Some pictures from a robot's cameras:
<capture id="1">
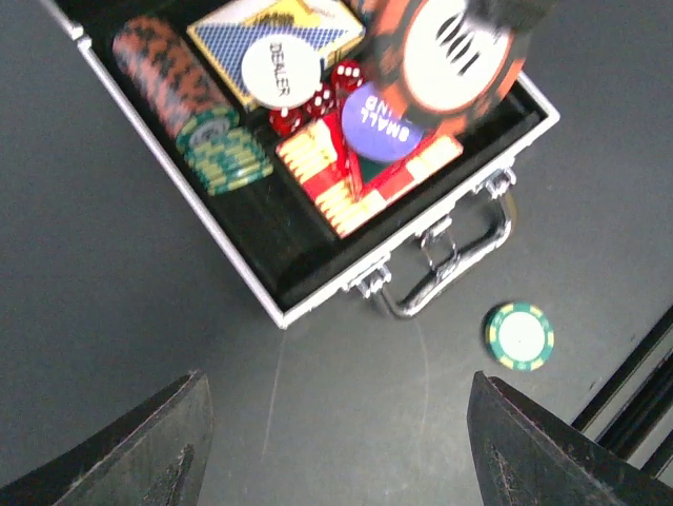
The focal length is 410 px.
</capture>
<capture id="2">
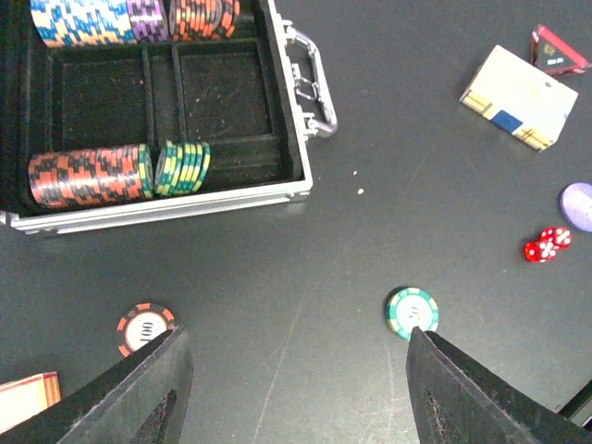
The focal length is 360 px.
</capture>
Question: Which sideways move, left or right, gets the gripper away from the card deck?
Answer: left

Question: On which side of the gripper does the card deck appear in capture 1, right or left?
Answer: left

